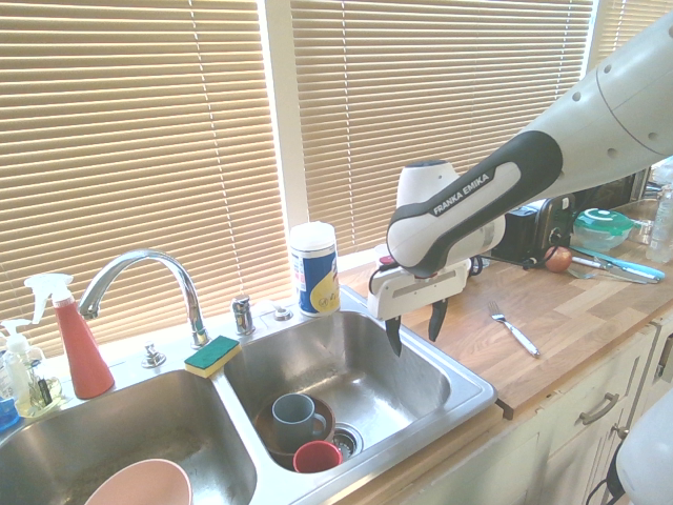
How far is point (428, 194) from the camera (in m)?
0.63
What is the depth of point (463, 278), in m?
0.76
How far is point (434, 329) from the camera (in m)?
0.79
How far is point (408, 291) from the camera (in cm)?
70.7
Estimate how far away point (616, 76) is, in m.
0.36
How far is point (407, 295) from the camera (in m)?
0.71
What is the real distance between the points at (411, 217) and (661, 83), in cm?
27.3
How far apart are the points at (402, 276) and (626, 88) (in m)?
0.40
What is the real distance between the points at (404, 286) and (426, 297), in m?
0.06
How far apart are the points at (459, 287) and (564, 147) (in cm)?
40.4
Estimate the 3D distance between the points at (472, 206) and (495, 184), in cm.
3.6
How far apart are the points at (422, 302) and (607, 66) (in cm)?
44.9
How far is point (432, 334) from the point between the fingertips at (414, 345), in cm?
4.3
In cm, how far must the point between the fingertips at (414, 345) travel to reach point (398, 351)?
5.1
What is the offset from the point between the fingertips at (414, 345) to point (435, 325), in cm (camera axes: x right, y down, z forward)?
3.9, -3.9, -0.5
